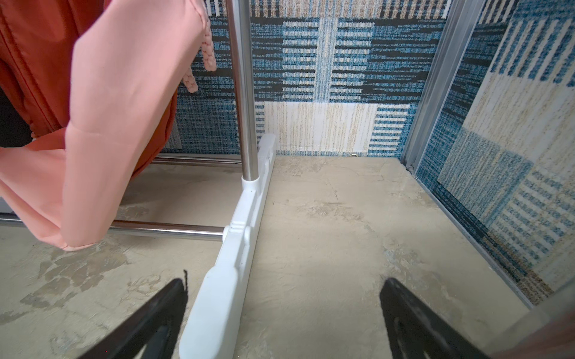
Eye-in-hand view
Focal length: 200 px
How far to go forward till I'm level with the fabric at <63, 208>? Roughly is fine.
83 mm
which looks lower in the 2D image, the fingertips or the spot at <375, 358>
the spot at <375, 358>
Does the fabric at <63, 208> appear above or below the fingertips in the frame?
above
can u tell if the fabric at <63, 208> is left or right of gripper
left
